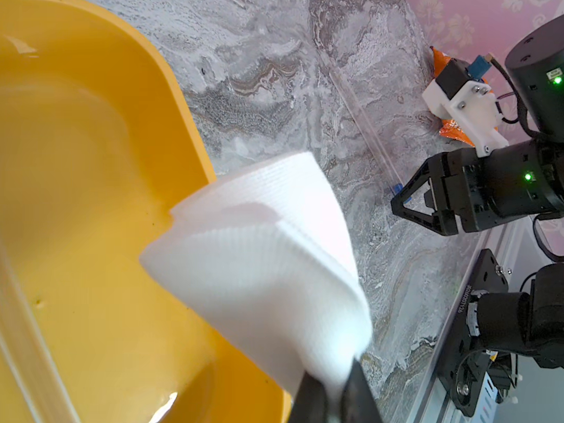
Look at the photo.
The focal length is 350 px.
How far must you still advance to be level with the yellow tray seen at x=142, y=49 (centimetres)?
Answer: Estimated 12.9 centimeters.
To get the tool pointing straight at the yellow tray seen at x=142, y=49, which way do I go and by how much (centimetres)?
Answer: Move 10.0 centimeters left and 6.2 centimeters up.
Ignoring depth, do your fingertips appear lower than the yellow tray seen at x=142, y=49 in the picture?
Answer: Yes.
